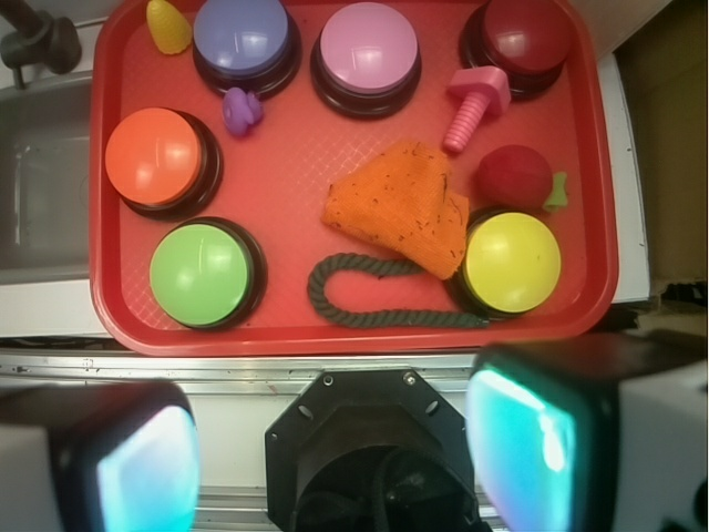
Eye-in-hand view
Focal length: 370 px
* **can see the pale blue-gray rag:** N
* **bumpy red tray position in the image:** column 299, row 323
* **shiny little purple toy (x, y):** column 240, row 110
